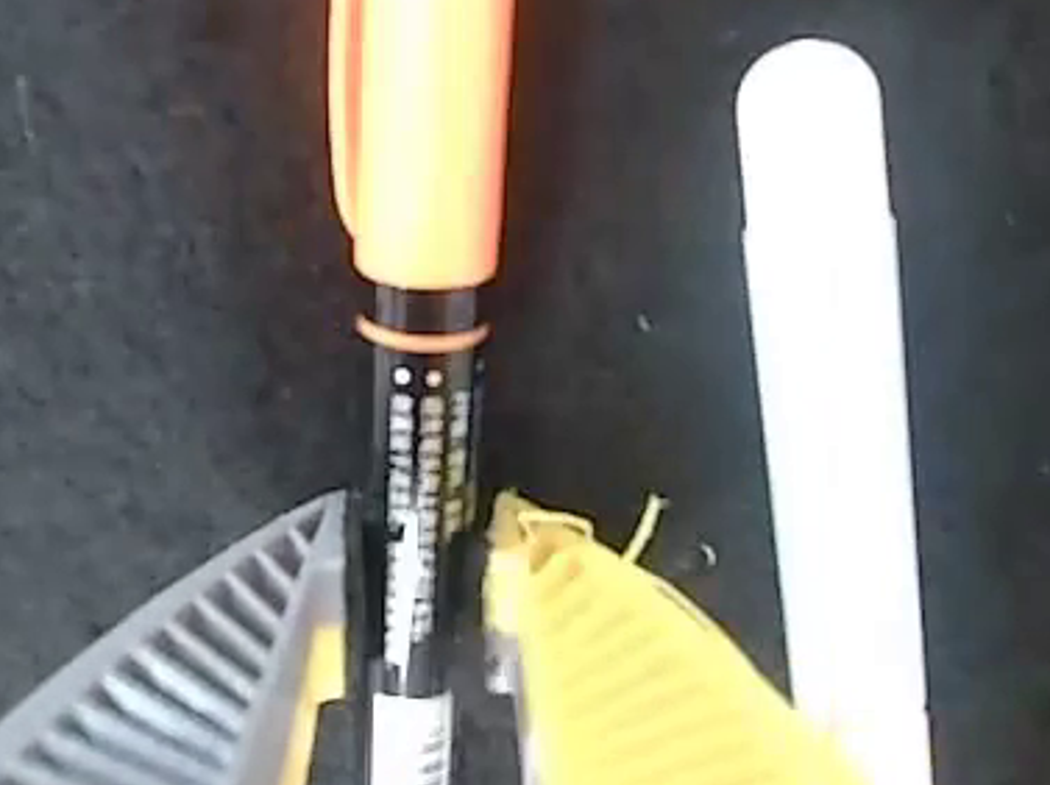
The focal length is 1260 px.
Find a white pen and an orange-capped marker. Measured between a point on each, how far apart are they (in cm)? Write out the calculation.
White pen: pixel (834, 352), depth ≈ 13.0 cm
Orange-capped marker: pixel (424, 45), depth ≈ 11.6 cm
Gap in the image plane ≈ 5.1 cm
Depth gap = 13.0 - 11.6 = 1.4 cm
Straight-line distance = sqrt(gap in the image plane^2 + depth gap^2) = sqrt(5.1^2 + 1.4^2) = 5.3 cm
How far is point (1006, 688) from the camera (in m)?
0.145
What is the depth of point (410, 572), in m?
0.119
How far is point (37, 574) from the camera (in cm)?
14.5
